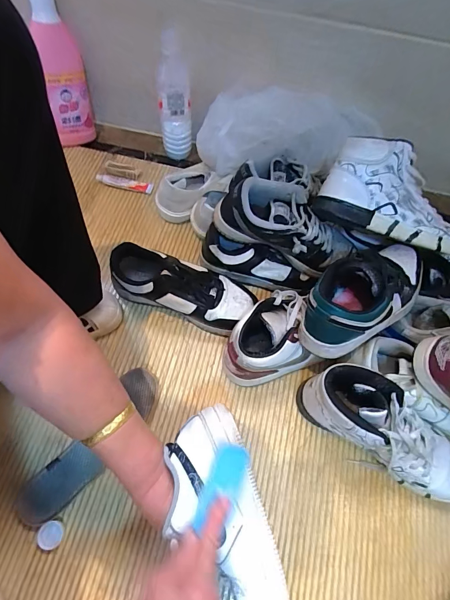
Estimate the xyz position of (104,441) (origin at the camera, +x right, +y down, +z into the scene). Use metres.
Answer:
(-0.129, 0.153, 0.352)

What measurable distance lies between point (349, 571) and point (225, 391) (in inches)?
11.79

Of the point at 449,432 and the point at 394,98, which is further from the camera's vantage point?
the point at 394,98

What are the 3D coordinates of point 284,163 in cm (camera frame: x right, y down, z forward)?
(11.3, -25.8, 65.2)

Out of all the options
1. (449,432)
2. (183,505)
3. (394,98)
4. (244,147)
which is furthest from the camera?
(394,98)

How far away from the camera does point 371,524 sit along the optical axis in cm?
46.7

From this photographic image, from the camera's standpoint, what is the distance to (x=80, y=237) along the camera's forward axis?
456 millimetres

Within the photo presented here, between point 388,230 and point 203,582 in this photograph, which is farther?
point 388,230

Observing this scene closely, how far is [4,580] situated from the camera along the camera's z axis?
1.398 feet

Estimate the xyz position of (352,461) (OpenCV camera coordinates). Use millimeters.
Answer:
(199, 252, 505)

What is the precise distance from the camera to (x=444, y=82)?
67.8 centimetres

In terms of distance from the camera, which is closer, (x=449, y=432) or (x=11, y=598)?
(x=11, y=598)

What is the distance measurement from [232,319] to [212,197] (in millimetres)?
218

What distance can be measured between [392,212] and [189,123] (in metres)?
0.472

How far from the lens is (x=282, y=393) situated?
548 millimetres

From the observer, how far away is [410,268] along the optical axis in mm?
527

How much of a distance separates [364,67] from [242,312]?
542 millimetres

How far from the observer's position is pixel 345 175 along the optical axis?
1.737 ft

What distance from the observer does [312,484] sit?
1.602 feet

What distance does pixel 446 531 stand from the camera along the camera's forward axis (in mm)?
466

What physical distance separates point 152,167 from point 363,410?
64.8 cm

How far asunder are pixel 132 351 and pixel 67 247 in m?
0.211

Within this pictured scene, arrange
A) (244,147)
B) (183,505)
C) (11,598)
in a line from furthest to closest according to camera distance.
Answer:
(244,147)
(11,598)
(183,505)
